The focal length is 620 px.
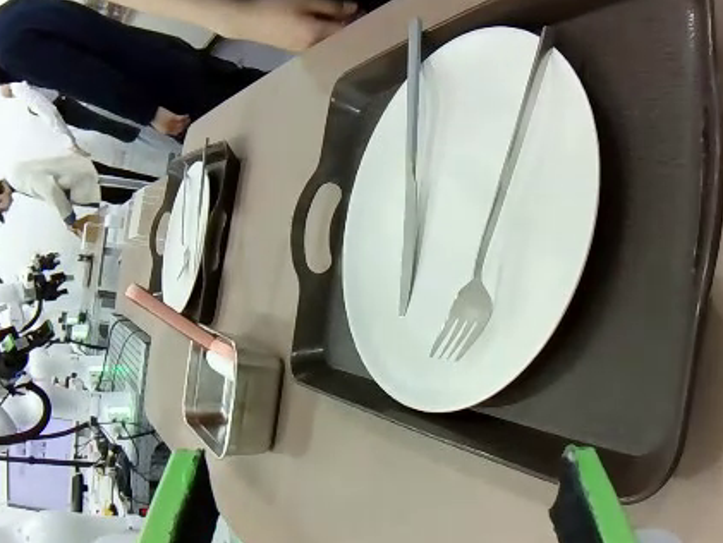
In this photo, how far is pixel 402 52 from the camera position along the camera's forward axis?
0.485m

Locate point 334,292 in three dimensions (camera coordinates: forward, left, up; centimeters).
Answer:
(56.4, 2.5, -1.9)

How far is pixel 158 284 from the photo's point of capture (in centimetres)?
121.7

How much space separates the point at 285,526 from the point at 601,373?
1.333 feet

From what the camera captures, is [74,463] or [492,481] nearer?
[492,481]

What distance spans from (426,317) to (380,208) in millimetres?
109

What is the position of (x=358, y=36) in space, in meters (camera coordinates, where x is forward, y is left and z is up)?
(0.622, 0.006, 0.246)

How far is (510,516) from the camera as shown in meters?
0.343

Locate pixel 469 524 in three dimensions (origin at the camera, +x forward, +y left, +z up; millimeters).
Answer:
(371, -68, -162)

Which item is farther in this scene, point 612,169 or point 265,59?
point 265,59

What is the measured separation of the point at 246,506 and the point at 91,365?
2425mm

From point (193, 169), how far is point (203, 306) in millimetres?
296

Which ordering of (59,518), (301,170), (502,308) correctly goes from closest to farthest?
(502,308) → (301,170) → (59,518)

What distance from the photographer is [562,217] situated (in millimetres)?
320

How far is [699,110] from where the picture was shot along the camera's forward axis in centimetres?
27.2

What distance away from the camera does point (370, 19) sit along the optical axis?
0.604 meters

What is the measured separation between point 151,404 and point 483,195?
0.968m

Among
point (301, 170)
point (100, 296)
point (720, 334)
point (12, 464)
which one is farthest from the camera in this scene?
point (100, 296)

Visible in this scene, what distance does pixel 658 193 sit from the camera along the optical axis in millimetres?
288

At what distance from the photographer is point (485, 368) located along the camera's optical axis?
35.2cm

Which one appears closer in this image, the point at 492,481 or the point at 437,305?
the point at 492,481

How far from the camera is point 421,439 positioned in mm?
427

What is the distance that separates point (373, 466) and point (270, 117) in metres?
0.503
